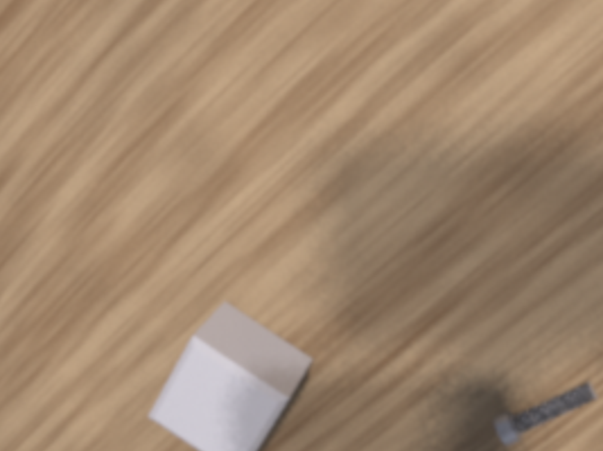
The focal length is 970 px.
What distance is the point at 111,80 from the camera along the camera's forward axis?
22.5cm

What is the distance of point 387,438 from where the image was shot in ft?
0.761

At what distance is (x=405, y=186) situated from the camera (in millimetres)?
214

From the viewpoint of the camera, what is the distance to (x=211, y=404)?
213 millimetres

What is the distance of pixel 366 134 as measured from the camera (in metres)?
0.213

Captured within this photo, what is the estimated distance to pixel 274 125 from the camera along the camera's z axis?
0.715 ft

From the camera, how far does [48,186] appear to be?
237 mm
